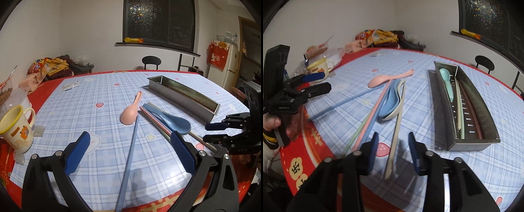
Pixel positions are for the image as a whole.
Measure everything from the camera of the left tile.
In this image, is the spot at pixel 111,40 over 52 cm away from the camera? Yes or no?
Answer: Yes.
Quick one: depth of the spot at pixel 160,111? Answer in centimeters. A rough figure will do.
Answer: The depth is 25 cm.
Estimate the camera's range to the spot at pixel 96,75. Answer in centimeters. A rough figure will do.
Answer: Roughly 54 cm from the viewpoint.
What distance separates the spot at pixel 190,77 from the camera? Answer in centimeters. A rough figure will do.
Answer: 62 cm from the camera.
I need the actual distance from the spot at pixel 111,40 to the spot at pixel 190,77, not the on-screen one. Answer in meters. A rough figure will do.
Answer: Looks like 1.03 m.
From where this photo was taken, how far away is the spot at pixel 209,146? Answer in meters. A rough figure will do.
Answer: 0.17 m from the camera.
